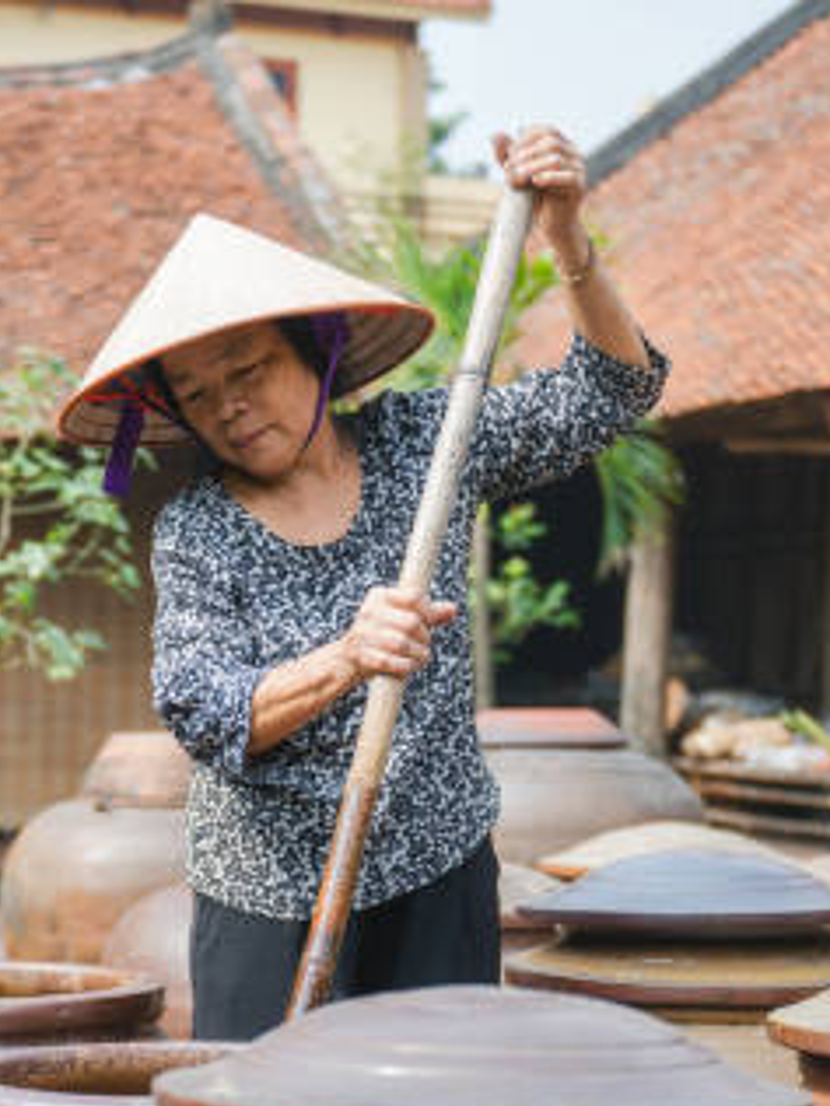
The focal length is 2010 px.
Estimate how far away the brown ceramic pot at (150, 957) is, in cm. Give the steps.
Edge pixels: (172, 884), (170, 1038)
True size ≈ 34.5 cm
Size in pixels = √((172 − 170)² + (1038 − 884)²) = 154 px
Distance from the camera = focal length × true size / size in pixels = 2010 × 34.5 / 154 = 450.3 cm
